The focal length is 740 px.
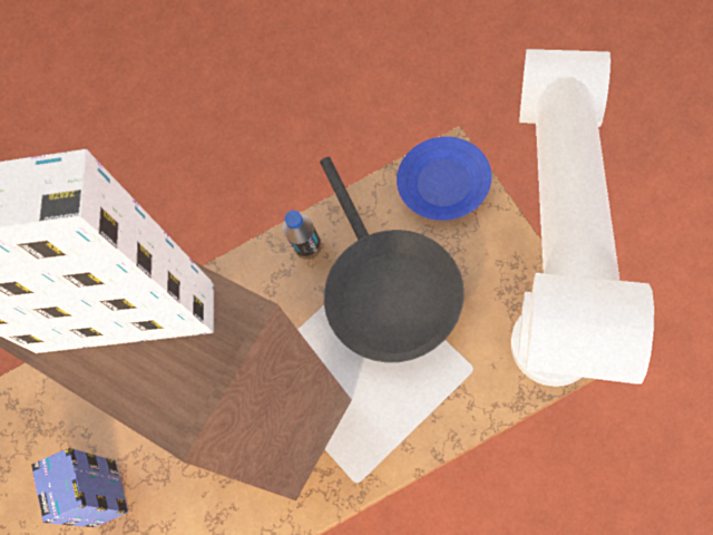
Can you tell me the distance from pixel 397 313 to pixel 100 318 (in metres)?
0.654

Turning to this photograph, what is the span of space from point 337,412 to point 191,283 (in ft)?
1.731

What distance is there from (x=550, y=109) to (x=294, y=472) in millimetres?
640

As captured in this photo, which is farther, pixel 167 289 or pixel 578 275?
pixel 578 275

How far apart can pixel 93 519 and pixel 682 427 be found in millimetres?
1412

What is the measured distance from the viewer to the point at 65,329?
0.744 m

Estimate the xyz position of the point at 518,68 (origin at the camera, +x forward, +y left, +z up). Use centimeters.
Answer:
(232.4, -50.7, 62.2)

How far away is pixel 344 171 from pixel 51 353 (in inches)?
61.31

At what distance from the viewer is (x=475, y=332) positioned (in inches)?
49.63

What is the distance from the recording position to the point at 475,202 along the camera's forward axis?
4.363ft

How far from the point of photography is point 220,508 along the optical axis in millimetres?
1217

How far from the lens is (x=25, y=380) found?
135.6 centimetres

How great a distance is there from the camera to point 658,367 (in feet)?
6.324

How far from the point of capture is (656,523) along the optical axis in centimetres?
179.5

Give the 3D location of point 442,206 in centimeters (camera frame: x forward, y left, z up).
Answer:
(135.1, -15.7, 11.1)

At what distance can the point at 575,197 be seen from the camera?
2.781 feet

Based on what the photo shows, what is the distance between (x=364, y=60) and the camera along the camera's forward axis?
7.955ft

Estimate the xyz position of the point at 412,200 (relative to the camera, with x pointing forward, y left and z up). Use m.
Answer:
(1.354, -0.103, 0.123)

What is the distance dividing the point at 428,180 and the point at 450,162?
0.179 ft
